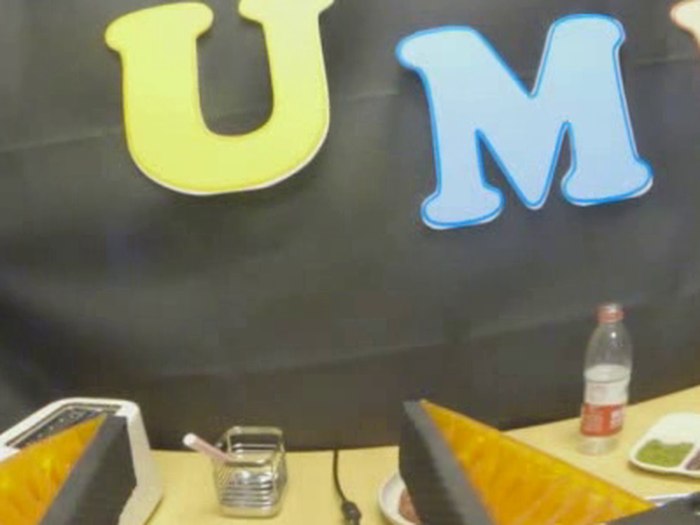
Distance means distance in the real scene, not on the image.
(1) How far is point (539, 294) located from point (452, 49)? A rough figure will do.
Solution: 44 cm.
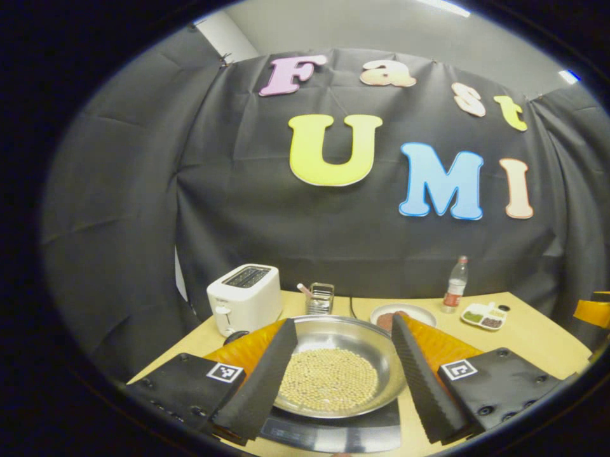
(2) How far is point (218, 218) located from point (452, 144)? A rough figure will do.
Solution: 106 cm.
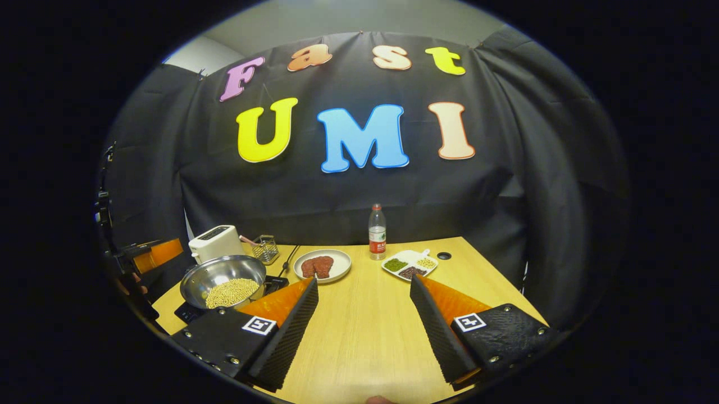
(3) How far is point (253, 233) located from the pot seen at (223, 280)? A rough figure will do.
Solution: 44 cm.
